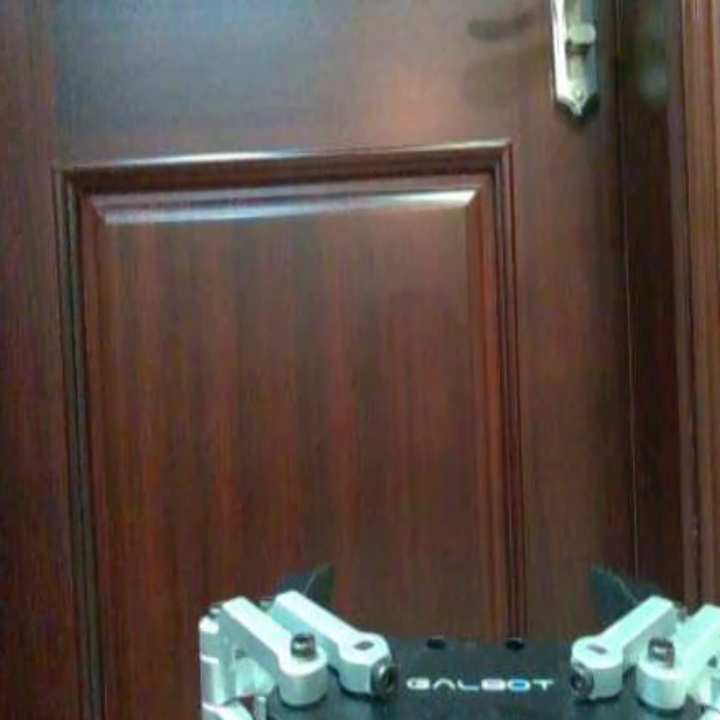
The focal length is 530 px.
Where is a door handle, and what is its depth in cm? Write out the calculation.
Pixel: (581, 61)
Opposite edges: (554, 58), (595, 57)
Size in the image = sqrt((595 - 554)^2 + (58 - 57)^2) = 41 px
Real size ≈ 4.1 cm
Distance = focal length * real size / size in the image = 530 * 4.1 / 41 = 53.0 cm
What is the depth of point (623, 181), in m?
0.534
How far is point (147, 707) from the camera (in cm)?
52.1
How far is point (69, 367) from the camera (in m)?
0.511
